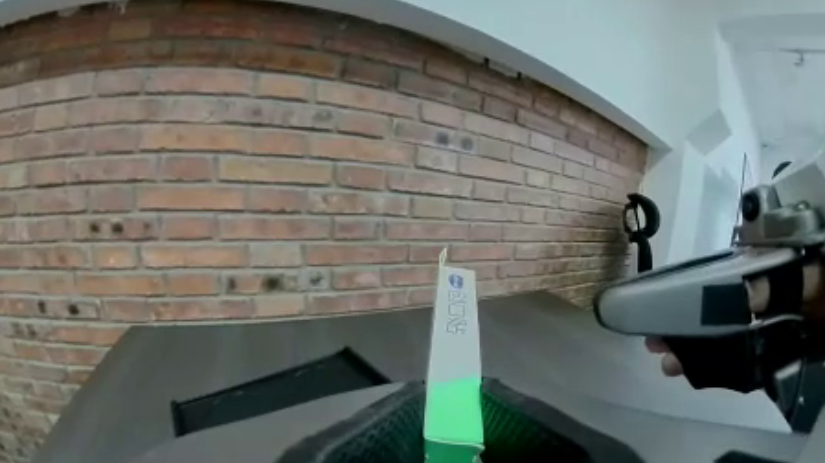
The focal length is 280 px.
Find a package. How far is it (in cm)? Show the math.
Location: (454, 373)
Endpoints: (426, 374), (479, 379)
Span in pixels = √((479 − 426)² + (379 − 374)²) = 53 px
Actual span ≈ 2.2 cm
Depth = focal length × actual span ÷ span in pixels = 280 × 2.2 ÷ 53 = 11.6 cm
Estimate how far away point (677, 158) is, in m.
1.073
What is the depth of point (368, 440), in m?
0.067
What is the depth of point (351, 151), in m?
0.573
